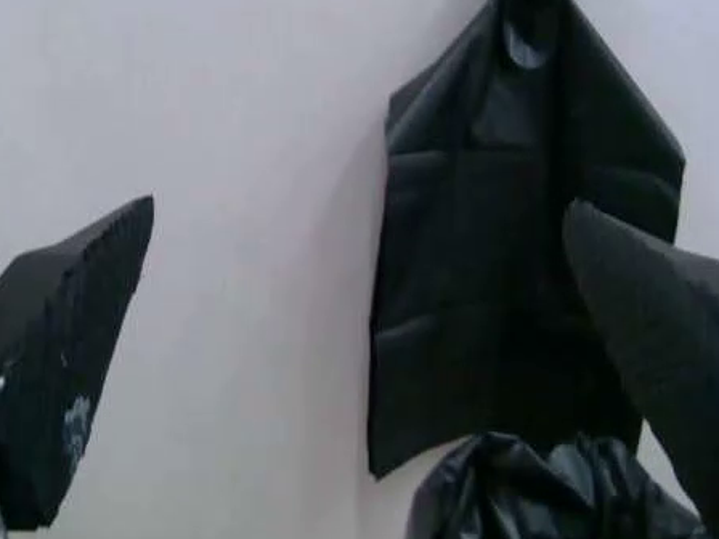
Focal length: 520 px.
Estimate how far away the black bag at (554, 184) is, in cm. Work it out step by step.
Real size ≈ 27.1 cm
Edge pixels: (388, 172), (678, 194)
Size in pixels = √((678 - 388)² + (194 - 172)²) = 291 px
Distance from the camera = focal length · real size / size in pixels = 520 · 27.1 / 291 = 48.4 cm
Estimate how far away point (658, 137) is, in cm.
47.4
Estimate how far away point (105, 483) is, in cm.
54.0
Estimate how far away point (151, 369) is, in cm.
52.6
